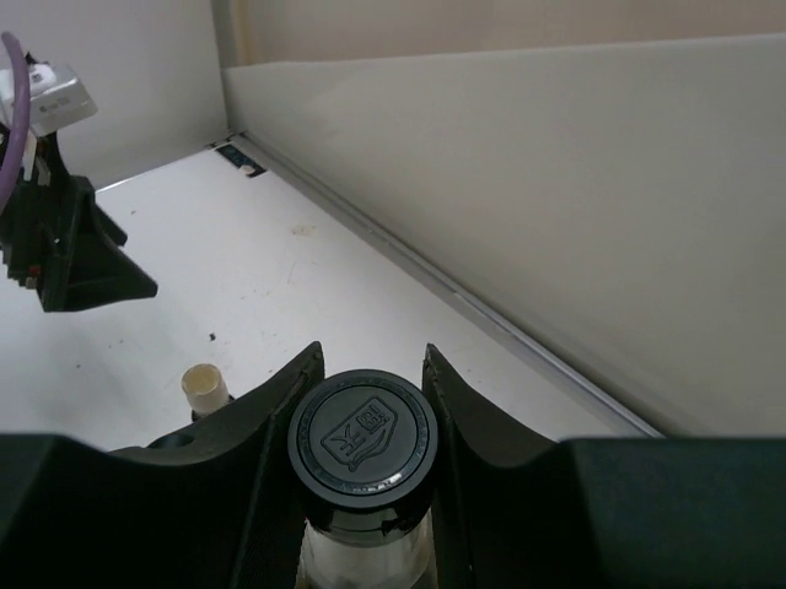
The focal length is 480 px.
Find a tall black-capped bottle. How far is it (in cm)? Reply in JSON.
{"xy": [364, 428], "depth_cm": 9.6}
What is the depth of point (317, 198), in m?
0.748
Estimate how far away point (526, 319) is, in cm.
60.6
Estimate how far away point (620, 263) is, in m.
0.467
